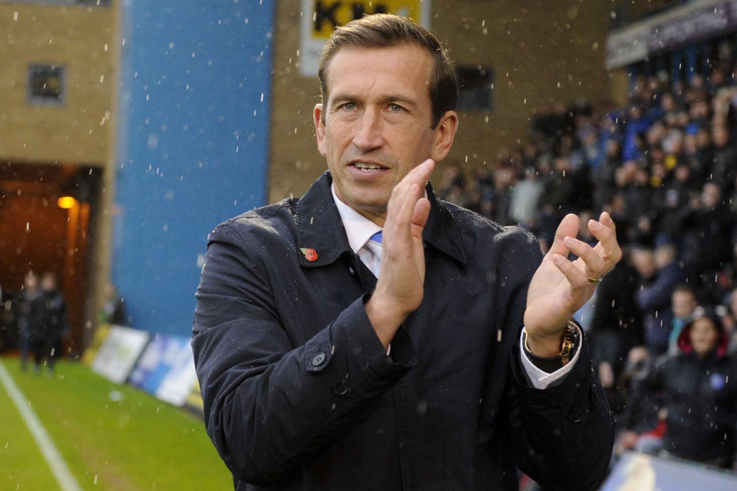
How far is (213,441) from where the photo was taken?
155 inches

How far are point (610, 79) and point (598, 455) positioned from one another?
38649 millimetres

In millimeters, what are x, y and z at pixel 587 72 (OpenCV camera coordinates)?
(4353, -3444, 43526)

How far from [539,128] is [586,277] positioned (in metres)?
32.8

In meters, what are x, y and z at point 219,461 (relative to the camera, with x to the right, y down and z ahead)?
(-1.47, 2.14, 21.61)

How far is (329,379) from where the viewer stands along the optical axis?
370cm

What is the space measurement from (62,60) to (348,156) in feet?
165

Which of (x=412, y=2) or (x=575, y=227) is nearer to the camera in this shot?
(x=575, y=227)

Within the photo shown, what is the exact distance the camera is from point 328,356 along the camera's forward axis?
3.70 metres

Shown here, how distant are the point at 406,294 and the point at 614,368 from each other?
14.0m

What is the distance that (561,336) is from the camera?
406 centimetres

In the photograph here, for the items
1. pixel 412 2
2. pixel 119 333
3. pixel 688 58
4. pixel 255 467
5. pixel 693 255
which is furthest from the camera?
pixel 119 333

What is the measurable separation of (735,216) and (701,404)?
4855mm

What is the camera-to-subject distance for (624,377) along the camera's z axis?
16.9 m

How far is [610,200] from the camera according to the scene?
76.1ft

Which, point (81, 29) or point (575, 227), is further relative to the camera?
point (81, 29)

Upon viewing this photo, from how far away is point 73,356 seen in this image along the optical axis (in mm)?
57831

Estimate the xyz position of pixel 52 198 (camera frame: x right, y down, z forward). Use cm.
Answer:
(-839, -125, 5819)

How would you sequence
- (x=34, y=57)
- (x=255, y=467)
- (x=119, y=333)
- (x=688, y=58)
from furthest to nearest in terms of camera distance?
(x=34, y=57) → (x=119, y=333) → (x=688, y=58) → (x=255, y=467)

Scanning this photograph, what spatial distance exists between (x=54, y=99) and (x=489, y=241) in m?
50.1

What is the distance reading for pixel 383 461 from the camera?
13.0 feet

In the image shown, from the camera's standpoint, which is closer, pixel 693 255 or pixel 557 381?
pixel 557 381

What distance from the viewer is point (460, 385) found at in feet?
13.4
